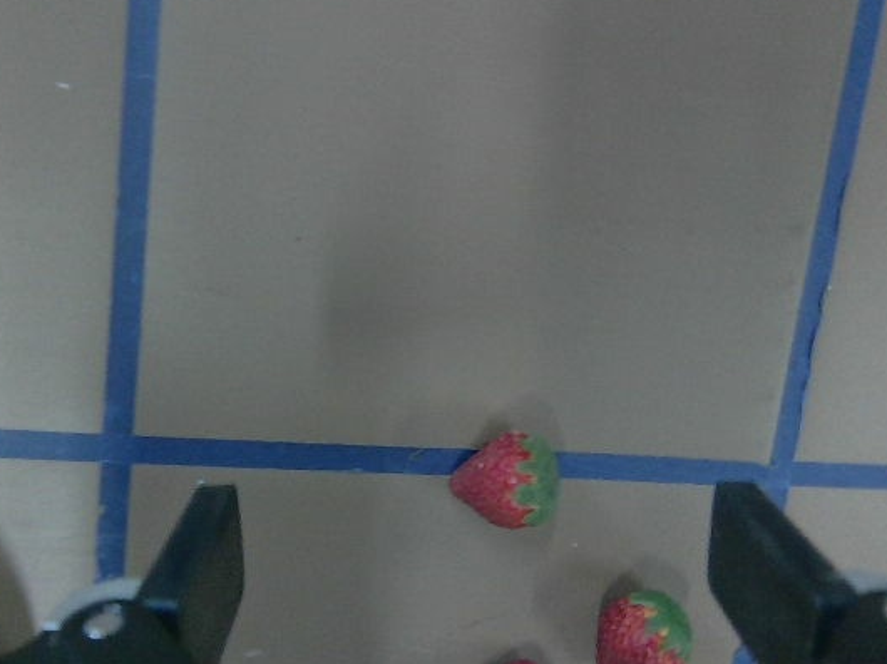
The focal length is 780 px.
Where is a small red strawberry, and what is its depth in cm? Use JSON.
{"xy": [643, 633], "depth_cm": 26.9}
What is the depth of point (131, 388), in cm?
25.7
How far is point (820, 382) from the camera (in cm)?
28.9
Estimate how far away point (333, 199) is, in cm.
25.6
